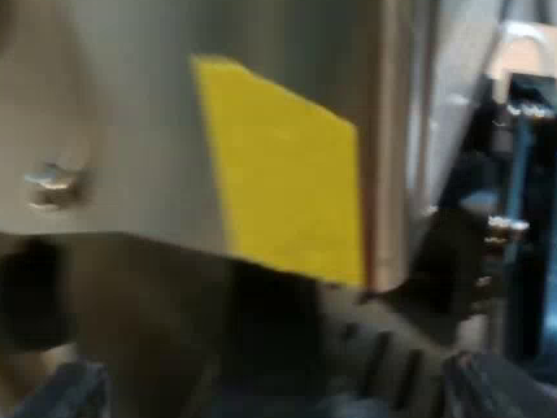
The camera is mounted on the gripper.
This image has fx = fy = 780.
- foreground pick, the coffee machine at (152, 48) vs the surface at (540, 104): coffee machine at (152, 48)
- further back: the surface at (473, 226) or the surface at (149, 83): surface at (473, 226)
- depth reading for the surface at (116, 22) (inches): 5.1
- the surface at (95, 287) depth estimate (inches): 9.6
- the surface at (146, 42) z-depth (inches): 5.1
